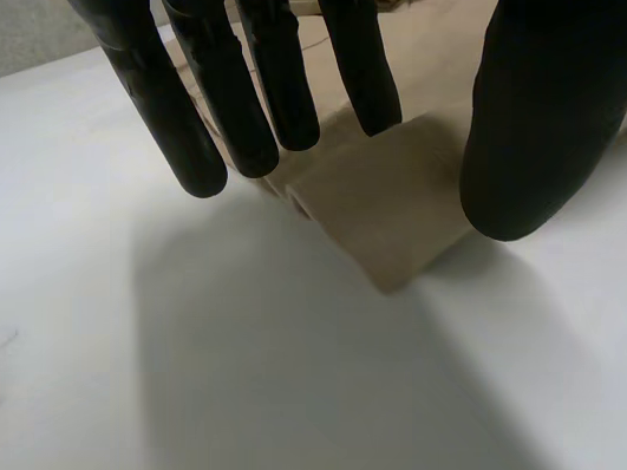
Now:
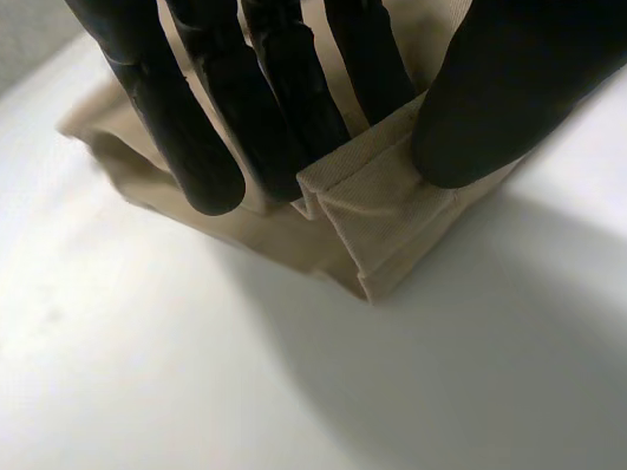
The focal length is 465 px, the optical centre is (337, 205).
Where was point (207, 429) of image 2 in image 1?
out of view
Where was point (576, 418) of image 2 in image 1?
out of view
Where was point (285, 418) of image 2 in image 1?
out of view
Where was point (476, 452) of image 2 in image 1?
out of view
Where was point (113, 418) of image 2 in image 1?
out of view
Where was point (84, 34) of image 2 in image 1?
hidden
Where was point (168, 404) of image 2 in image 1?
out of view
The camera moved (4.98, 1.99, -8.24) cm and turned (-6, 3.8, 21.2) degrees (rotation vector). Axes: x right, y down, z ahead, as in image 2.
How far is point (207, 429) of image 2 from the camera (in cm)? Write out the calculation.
In image 1: out of view, so can't triangulate
Depth ~ 13.3 cm
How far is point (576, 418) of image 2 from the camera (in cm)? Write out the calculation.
In image 1: out of view, so can't triangulate
Depth ~ 10.4 cm
